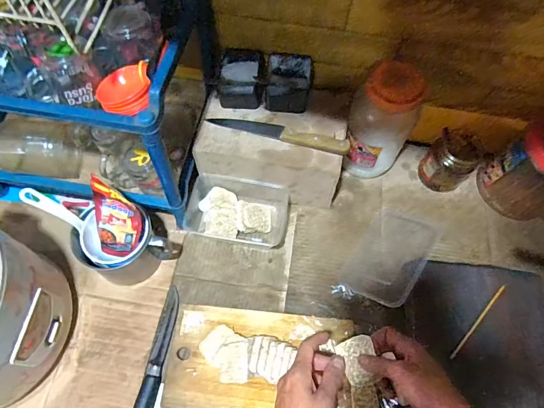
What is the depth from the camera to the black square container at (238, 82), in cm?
66.5
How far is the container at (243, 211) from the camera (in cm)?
68.7
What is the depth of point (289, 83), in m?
0.624
